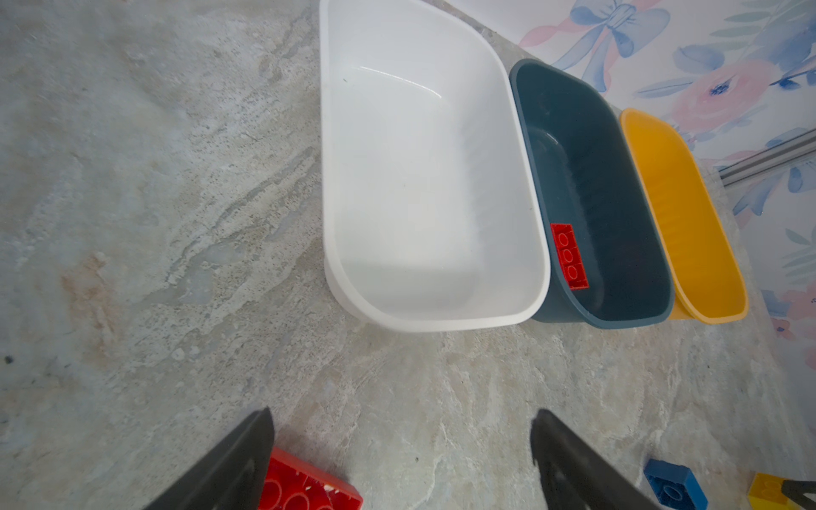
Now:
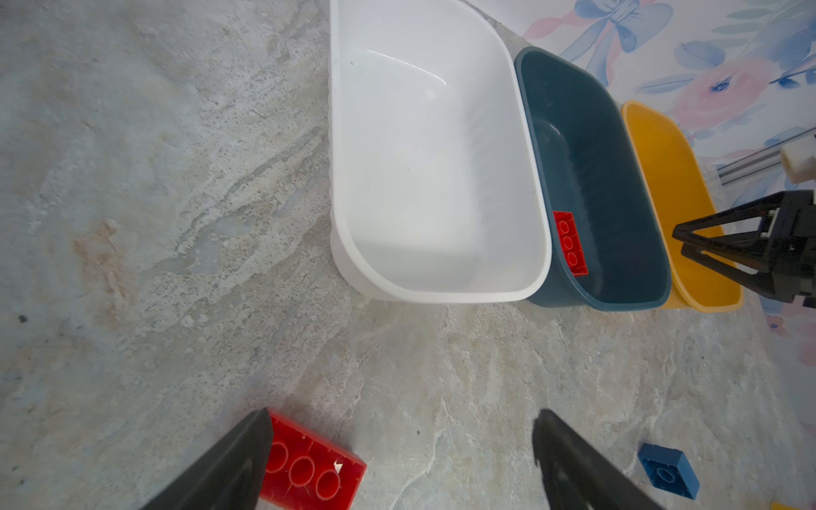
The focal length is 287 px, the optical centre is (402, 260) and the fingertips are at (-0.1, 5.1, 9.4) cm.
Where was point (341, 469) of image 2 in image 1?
[336, 504]
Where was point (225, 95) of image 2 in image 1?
[216, 119]
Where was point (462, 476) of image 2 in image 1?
[462, 502]
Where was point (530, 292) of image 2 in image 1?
[529, 314]
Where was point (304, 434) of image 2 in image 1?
[298, 470]
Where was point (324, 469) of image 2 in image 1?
[319, 505]
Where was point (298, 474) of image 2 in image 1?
out of view
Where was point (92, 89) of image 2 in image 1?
[81, 119]
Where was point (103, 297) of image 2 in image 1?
[92, 333]
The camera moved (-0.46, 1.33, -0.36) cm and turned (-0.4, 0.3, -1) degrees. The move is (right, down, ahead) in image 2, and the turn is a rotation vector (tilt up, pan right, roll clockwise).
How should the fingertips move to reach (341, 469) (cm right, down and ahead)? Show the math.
Same point in image 1: (336, 504)
Lens distortion: small
With the camera's turn undone = (336, 504) rotated by (0.4, -0.3, 1) degrees = (331, 500)
Disparity in y = 500 − 469 = 31 px
Pixels from centre = 500 − 260 = 240 px
Depth = (focal length × move down − pixels from centre × move ahead) ÷ disparity = (287 × 1.33 − 240 × (-0.36)) ÷ 31 = (381.71 − (-86.4)) ÷ 31 = 468.11 ÷ 31 = 15.1 cm
Right of the camera ≈ -3.2 cm
Down from the camera ≈ 10.3 cm
Offset = (right, down, depth) − fingertips = (-3.2, 10.3, 15.1) − (-0.1, 5.1, 9.4) = (-3.1, 5.2, 5.7) cm
Between the fingers? no
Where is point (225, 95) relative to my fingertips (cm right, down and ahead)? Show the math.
Same point in image 1: (216, 119)
Lens distortion: small, but non-square pixels can throw off triangulation
Depth ≈ 20.8 cm
Right of the camera ≈ -12.9 cm
Down from the camera ≈ -11.2 cm
Offset = (right, down, depth) − fingertips = (-12.9, -11.2, 20.8) − (-0.1, 5.1, 9.4) = (-12.8, -16.3, 11.4) cm
Between the fingers? no
